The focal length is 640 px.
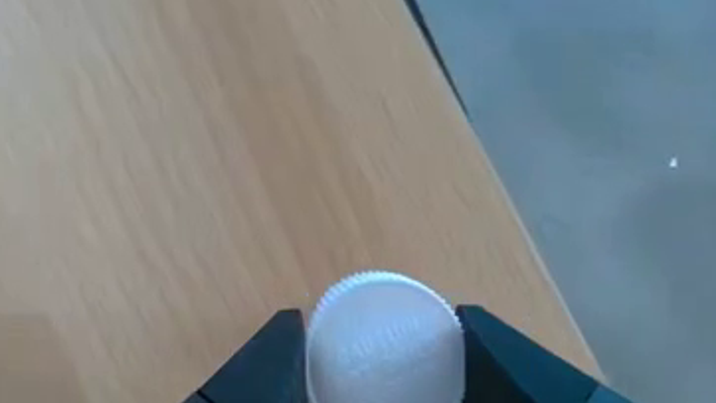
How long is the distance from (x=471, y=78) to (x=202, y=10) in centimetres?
113.1

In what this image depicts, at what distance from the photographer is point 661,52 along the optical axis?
1347 millimetres

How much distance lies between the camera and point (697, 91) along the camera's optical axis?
4.419 ft

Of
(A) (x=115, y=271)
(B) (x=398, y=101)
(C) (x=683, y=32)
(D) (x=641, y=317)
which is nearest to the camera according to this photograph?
(A) (x=115, y=271)

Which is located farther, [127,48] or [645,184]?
[645,184]

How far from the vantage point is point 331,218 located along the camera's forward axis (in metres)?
0.161

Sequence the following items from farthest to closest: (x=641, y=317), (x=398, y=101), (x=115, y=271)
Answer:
(x=641, y=317), (x=398, y=101), (x=115, y=271)

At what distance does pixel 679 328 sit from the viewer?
1.239m

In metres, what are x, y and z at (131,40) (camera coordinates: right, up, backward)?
(-0.057, 0.040, -0.159)

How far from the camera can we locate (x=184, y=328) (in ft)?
0.490

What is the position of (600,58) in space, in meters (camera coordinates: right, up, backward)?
(0.481, 0.285, -1.315)

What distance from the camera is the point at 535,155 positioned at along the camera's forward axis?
49.09 inches

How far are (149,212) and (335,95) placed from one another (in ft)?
0.183

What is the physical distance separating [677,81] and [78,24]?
1398 mm

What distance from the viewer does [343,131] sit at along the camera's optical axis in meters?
0.166

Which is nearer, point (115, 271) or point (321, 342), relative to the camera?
point (321, 342)

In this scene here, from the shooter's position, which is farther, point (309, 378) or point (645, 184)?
point (645, 184)

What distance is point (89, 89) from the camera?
0.508 feet

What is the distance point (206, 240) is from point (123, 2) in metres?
0.064

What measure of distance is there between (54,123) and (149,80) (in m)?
0.025

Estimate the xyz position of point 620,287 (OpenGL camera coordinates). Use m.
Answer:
(0.492, -0.164, -1.229)

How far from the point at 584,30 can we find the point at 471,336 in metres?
1.349

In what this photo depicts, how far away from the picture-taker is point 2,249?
0.144 meters
